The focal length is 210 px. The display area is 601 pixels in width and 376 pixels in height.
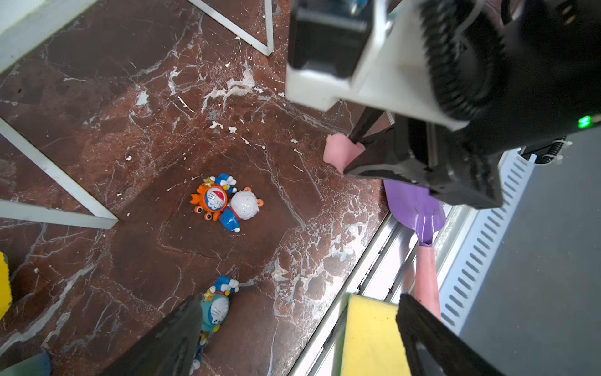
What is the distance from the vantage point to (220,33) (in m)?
0.311

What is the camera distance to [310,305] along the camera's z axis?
0.234 meters

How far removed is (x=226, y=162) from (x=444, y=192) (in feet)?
0.755

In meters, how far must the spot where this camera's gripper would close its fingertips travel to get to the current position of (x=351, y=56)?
0.101

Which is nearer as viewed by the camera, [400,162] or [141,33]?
[400,162]

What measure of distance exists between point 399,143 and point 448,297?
0.222 meters

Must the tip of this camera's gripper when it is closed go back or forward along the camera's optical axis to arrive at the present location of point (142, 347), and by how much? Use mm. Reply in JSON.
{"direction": "back", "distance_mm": 29}

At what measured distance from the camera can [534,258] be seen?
26.4 cm

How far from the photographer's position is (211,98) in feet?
0.935

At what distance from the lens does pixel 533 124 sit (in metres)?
0.092

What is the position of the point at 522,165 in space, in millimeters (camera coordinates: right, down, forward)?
(313, -28, 295)

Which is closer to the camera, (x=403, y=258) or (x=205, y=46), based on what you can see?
(x=403, y=258)

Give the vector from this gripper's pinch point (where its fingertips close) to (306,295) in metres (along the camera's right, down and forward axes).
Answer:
(0.008, 0.062, 0.142)

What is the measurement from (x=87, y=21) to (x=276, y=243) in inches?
15.56

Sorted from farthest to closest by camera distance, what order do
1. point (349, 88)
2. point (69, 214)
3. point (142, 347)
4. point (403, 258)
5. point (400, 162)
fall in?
point (403, 258) → point (69, 214) → point (400, 162) → point (349, 88) → point (142, 347)

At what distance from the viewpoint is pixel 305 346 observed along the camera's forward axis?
22.5 centimetres

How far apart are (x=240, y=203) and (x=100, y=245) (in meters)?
0.163

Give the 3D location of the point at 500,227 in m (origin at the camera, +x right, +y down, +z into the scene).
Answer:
(0.258, 0.049, 0.271)

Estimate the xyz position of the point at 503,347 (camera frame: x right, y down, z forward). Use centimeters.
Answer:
(23.0, 16.9, 23.7)

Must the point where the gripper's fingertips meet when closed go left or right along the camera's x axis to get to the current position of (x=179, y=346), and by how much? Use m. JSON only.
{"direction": "left", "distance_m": 0.045}

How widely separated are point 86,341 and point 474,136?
0.363 metres

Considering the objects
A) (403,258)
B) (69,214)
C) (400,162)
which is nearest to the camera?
(400,162)

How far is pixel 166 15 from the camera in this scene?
0.311 m

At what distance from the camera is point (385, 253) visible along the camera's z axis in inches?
10.02

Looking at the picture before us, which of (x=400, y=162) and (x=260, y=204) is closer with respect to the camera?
(x=400, y=162)

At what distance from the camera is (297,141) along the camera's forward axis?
11.00 inches

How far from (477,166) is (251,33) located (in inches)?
13.09
